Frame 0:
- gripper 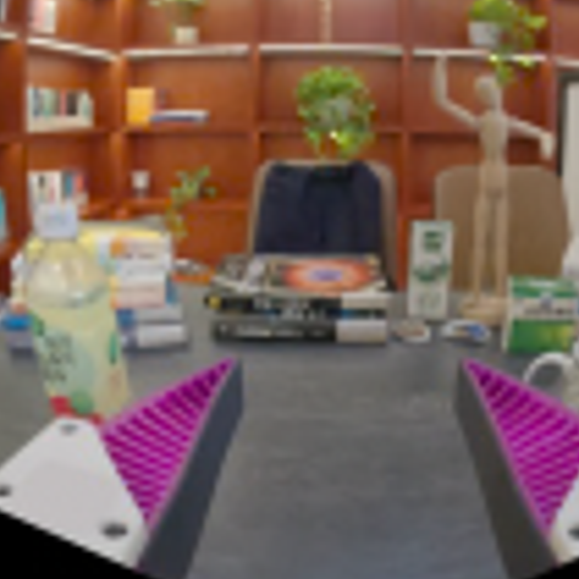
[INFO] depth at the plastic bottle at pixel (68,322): 0.30 metres
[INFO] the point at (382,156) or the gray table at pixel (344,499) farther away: the point at (382,156)
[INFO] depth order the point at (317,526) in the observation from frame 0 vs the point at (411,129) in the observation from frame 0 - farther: the point at (411,129) in the observation from frame 0
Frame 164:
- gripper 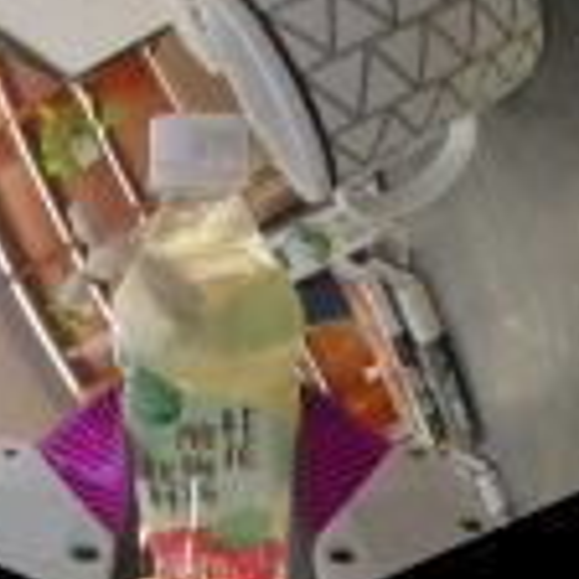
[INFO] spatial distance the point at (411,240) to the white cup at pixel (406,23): 0.29 metres
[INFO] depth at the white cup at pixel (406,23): 0.10 metres
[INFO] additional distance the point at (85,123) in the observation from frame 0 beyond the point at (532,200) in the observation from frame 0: 1.36 metres
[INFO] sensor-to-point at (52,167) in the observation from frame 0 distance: 2.32 metres
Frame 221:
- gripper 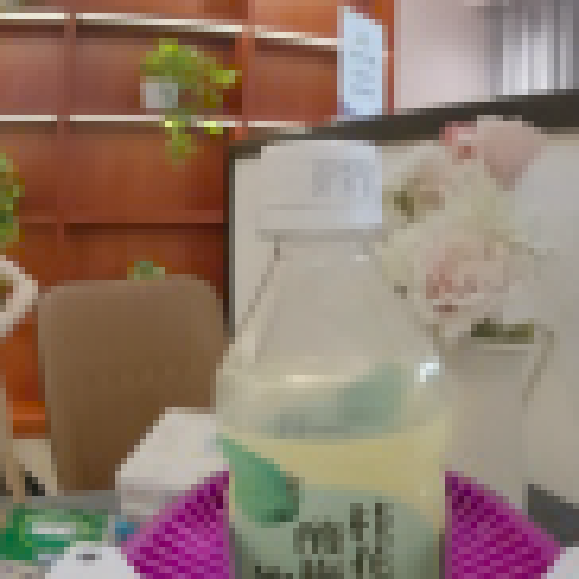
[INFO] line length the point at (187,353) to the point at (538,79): 2.28 metres
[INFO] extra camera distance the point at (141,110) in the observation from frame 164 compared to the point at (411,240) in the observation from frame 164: 1.86 metres
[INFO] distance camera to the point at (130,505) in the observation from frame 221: 0.45 metres
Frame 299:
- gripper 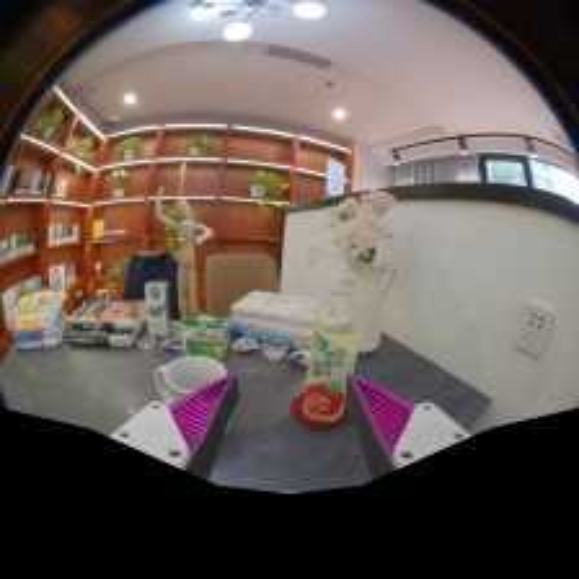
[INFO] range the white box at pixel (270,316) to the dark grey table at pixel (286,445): 0.31 metres
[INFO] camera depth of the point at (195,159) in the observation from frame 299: 1.95 metres
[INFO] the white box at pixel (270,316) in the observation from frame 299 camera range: 0.51 metres
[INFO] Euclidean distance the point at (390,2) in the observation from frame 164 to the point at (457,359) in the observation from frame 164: 0.37 metres
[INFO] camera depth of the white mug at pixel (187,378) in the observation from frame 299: 0.26 metres
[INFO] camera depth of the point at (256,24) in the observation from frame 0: 2.25 metres
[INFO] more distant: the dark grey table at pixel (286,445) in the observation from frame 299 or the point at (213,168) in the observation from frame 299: the point at (213,168) in the observation from frame 299
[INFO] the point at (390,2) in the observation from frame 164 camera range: 0.10 metres
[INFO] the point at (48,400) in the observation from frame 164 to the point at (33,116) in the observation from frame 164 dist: 1.70 metres
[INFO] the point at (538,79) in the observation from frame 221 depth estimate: 2.44 metres
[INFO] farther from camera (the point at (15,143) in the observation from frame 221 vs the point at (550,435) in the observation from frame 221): the point at (15,143) in the observation from frame 221
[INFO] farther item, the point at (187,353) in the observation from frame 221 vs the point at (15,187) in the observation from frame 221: the point at (15,187) in the observation from frame 221
